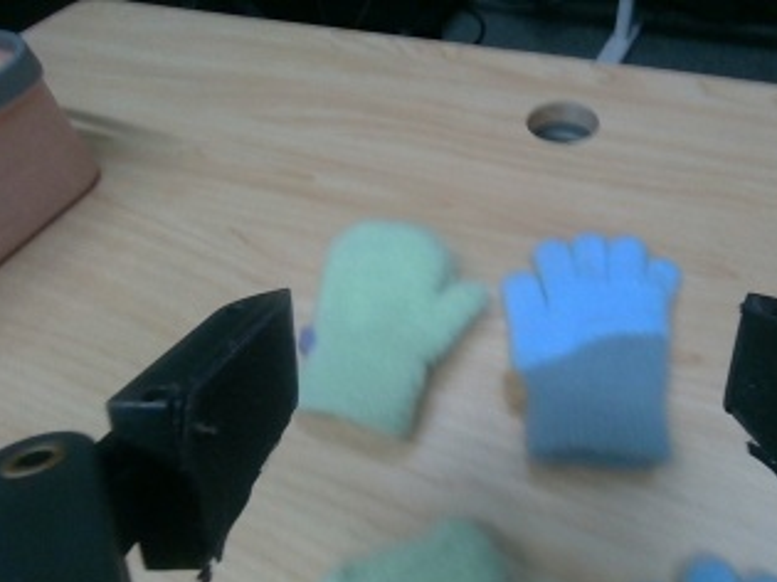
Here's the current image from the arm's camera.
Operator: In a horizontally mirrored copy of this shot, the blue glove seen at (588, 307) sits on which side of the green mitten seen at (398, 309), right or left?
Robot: left
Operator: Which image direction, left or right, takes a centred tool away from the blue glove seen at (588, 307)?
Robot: left
